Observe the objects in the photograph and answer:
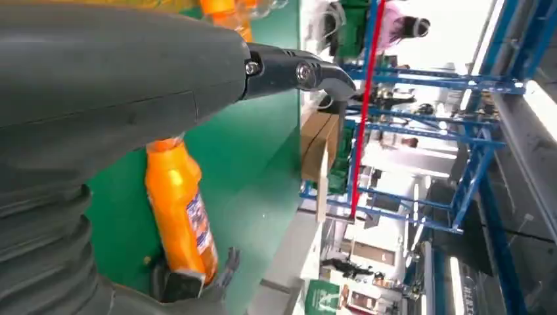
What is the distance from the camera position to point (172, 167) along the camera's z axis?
37.4 cm

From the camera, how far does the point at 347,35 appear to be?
2.346 metres

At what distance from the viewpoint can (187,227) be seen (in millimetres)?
409

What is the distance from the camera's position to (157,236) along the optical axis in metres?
0.445

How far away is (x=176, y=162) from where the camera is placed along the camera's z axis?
378 mm

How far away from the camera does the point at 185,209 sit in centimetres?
39.8

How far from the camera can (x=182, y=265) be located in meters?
0.426

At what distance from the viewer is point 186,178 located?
1.280 feet

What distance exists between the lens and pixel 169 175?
37.3cm
